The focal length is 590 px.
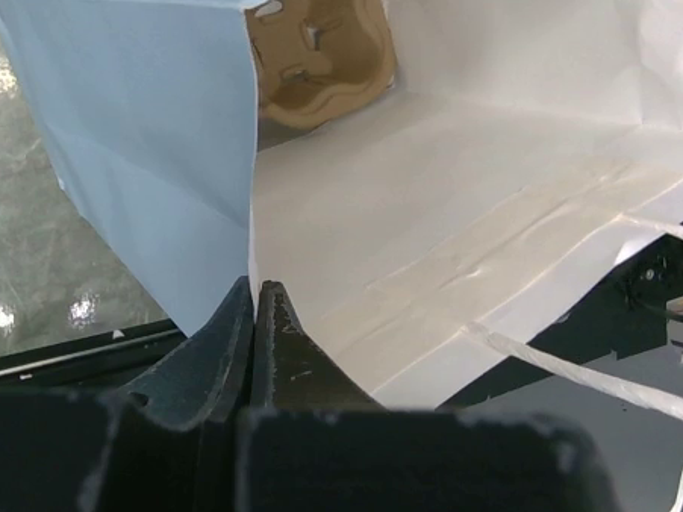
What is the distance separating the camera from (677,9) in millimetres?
239

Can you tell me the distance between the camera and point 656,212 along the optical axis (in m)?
0.235

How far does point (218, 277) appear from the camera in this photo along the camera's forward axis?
147mm

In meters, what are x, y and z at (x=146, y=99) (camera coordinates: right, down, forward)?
(-0.048, -0.038, 0.139)

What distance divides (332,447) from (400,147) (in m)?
0.302

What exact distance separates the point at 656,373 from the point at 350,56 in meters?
0.448

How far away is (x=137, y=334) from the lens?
0.383m

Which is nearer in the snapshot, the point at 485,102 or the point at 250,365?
the point at 250,365

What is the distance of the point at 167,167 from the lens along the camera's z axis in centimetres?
14.8

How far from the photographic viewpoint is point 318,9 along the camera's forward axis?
347 mm

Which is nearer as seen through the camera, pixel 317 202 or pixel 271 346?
pixel 271 346

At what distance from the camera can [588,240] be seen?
0.760 feet

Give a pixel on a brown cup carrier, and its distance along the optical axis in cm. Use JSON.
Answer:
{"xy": [320, 56], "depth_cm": 36.1}

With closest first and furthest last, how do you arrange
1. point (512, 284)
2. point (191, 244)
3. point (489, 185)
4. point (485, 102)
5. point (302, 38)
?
point (191, 244) < point (512, 284) < point (489, 185) < point (485, 102) < point (302, 38)

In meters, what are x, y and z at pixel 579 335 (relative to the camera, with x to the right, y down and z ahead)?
(0.209, 0.069, 0.549)

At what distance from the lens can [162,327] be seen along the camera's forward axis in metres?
0.390

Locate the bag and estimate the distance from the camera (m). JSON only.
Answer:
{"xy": [155, 124], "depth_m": 0.142}

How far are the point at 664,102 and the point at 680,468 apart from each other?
1.650 ft

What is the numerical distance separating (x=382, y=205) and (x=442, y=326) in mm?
90
